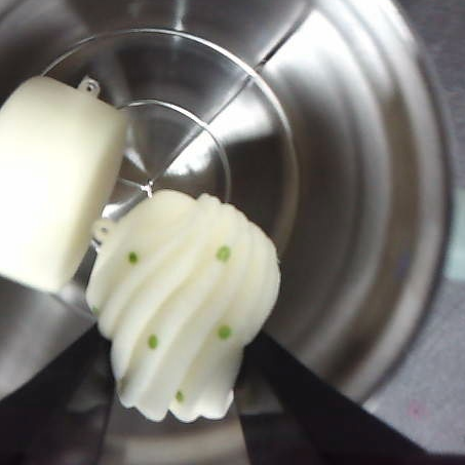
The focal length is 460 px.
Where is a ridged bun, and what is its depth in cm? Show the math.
Pixel: (184, 301)
Endpoints: (127, 407), (219, 200)
Size in pixels = √((219 − 127)² + (407 − 200)²) = 227 px
Physical size ≈ 5.0 cm
Distance from the camera = focal length × physical size / size in pixels = 460 × 5.0 / 227 = 10.1 cm
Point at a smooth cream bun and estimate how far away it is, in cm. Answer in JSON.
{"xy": [40, 197], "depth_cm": 11.9}
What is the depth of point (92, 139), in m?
0.123
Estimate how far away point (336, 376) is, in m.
0.126
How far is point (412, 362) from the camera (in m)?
0.267
